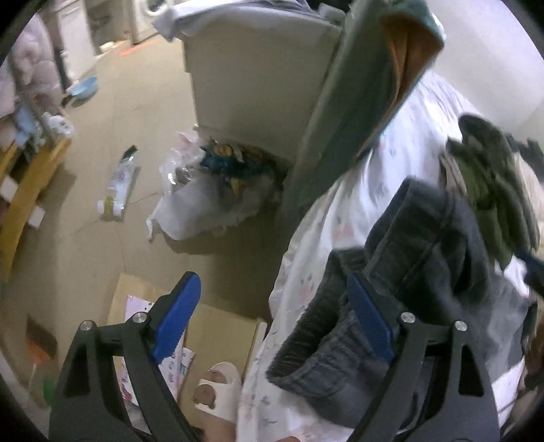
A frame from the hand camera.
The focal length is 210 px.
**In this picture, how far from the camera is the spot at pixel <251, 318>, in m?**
About 0.563 m.

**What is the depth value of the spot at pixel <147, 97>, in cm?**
85.8 cm.

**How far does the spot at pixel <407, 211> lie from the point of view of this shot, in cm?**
The camera is 14.4 cm from the spot at pixel <407, 211>.

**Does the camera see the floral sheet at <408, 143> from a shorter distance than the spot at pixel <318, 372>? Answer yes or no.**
no

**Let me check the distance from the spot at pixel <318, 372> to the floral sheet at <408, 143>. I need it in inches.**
They're about 12.8 in apart.

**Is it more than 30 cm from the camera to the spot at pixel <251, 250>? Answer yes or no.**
yes

